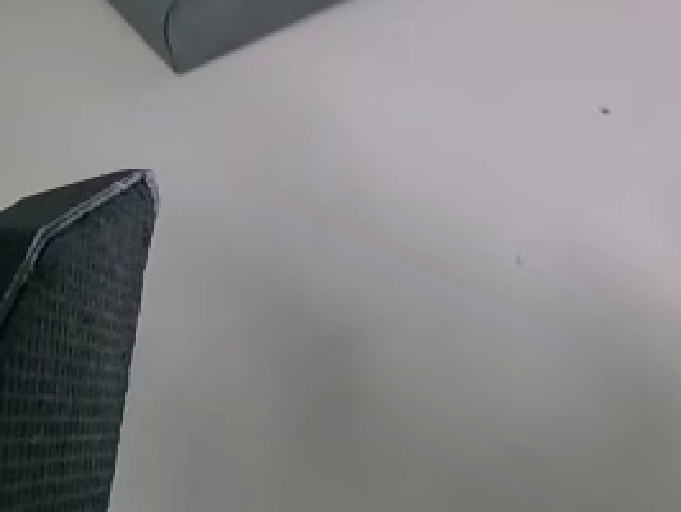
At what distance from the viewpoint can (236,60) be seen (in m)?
0.226

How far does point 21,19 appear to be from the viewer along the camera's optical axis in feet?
0.743

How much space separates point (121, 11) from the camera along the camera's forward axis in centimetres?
23.0

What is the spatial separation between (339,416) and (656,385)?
0.194ft

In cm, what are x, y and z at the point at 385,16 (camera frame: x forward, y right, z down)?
(24.3, 1.1, -5.9)

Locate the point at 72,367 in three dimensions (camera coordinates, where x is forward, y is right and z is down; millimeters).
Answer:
(81, -21, 8)

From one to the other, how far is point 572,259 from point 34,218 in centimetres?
13.9

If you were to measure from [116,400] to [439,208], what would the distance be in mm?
122

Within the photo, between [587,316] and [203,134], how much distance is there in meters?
0.085

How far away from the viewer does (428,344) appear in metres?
0.184

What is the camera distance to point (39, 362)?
0.243 feet

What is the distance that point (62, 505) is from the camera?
0.079 metres

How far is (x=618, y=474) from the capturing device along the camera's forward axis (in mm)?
173

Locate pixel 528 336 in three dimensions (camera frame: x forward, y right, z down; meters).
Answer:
(0.189, 0.035, 0.015)

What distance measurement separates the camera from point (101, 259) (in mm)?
88

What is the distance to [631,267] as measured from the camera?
0.665 feet
